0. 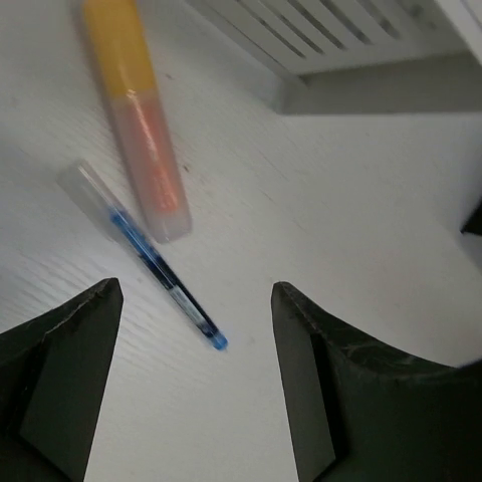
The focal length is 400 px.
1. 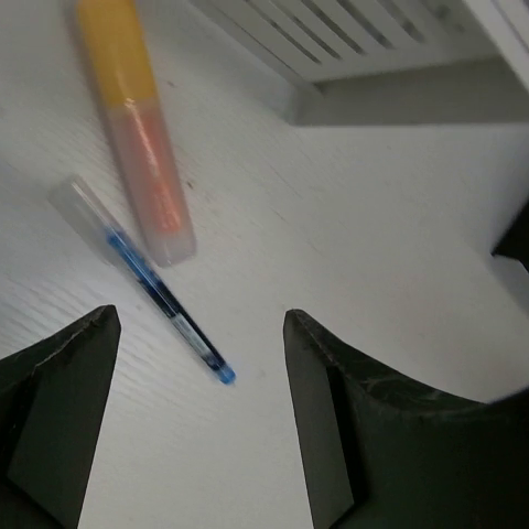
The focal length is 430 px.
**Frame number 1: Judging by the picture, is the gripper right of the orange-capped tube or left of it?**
right

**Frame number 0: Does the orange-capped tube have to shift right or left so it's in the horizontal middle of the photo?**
right

